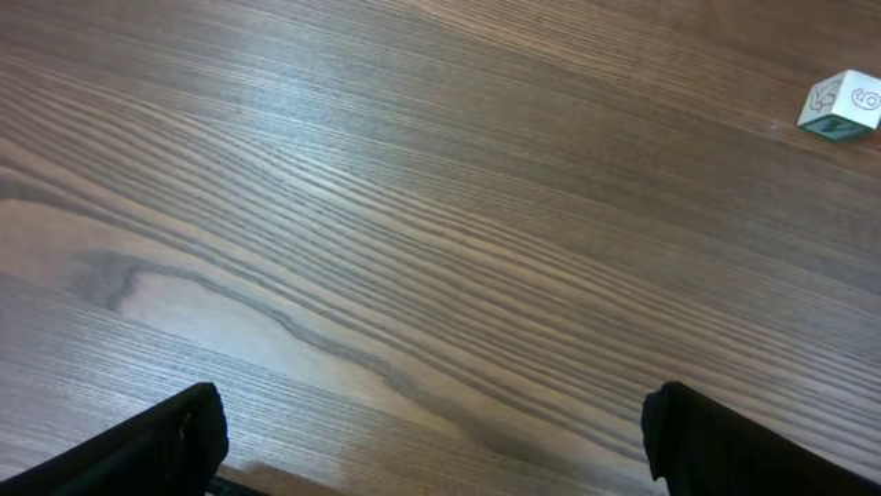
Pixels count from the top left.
In this camera frame, the fingers aim at the pale wooden cube once they move up.
Relative to the jaws, the side-to-side position of the pale wooden cube is 252 mm to the right.
To be level with the pale wooden cube, the gripper must still advance 219 mm.
